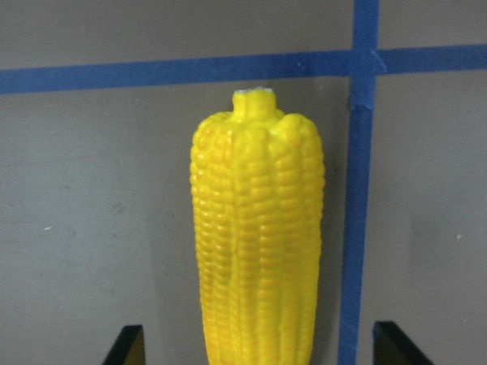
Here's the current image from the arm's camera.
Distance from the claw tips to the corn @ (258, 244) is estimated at 0.053 meters.
